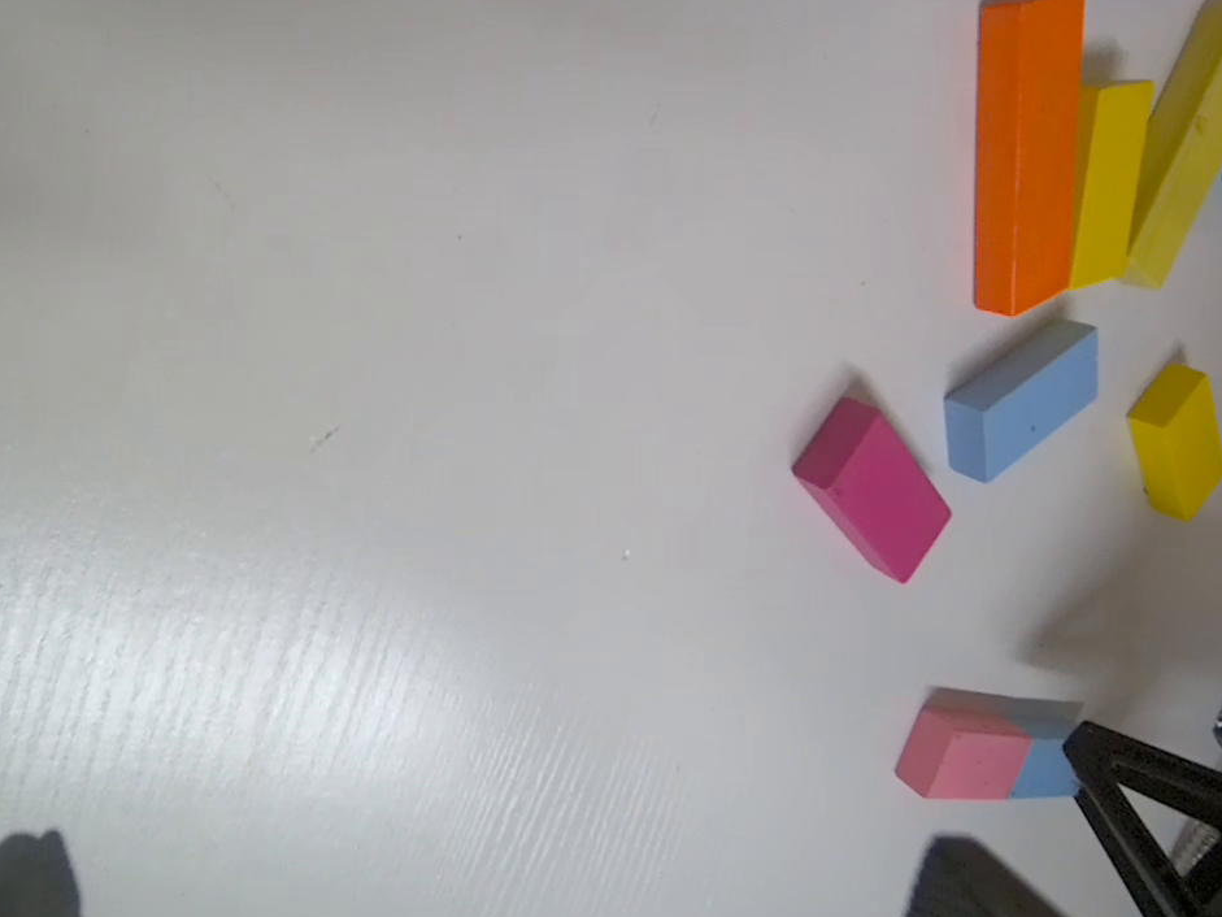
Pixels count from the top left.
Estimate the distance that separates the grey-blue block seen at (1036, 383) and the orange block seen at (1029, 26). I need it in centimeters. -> 11.0 cm.
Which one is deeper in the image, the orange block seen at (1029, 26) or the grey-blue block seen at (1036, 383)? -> The grey-blue block.
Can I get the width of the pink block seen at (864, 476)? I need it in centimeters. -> 3.2 cm.
